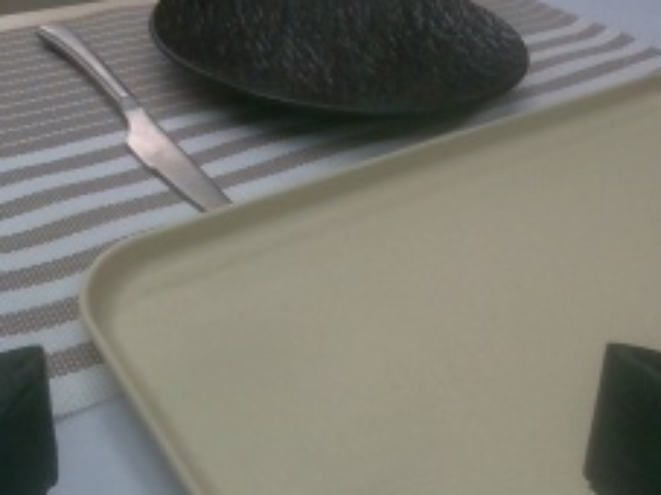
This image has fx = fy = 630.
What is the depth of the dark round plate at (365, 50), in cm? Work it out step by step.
True size: about 19.6 cm
Edge pixels: (164, 49), (525, 49)
Size in pixels = 525 - 164 = 361 px
Depth = focal length * true size / size in pixels = 630 * 19.6 / 361 = 34.2 cm
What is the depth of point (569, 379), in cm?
20.6
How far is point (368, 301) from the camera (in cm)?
22.5
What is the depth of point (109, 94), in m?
0.331
